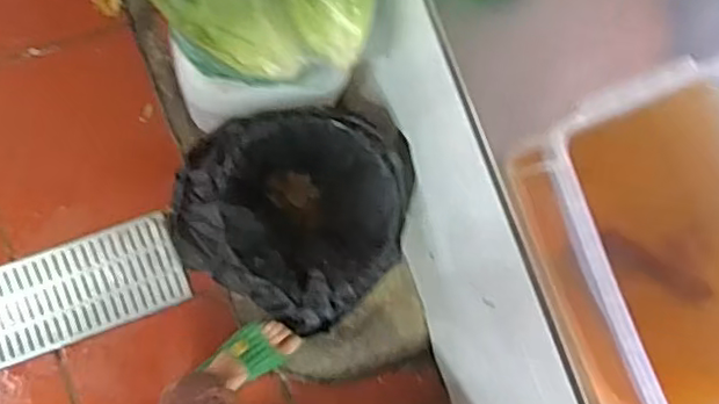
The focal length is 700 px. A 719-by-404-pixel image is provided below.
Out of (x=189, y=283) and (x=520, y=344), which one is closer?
(x=520, y=344)

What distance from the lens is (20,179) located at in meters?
1.536

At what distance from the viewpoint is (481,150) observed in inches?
35.04

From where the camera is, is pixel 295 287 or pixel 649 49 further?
pixel 295 287

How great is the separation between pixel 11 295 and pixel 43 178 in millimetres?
262

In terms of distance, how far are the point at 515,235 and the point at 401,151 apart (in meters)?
0.388

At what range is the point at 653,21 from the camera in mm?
1061

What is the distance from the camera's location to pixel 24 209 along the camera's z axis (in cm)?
154.6

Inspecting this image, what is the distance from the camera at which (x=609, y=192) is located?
89.7 centimetres

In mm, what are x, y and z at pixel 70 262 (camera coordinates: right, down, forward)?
(-626, 132, 1517)

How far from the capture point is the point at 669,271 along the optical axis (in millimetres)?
880

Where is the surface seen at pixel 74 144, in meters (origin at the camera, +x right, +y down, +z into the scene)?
(-0.638, -0.129, 1.570)

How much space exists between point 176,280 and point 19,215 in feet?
1.197

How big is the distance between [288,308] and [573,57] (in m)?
0.597

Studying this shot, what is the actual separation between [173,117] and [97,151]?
18.5cm

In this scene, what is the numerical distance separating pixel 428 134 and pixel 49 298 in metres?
0.924

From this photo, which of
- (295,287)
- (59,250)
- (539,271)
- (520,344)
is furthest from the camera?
(59,250)

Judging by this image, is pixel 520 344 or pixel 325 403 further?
pixel 325 403

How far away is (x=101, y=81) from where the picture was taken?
5.152 ft

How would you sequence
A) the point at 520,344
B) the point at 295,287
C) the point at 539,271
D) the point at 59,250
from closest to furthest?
the point at 539,271, the point at 520,344, the point at 295,287, the point at 59,250

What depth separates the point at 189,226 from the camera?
1175mm

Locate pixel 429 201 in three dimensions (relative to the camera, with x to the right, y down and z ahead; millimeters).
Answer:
(122, -1, 1217)

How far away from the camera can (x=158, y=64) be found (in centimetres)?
156.6
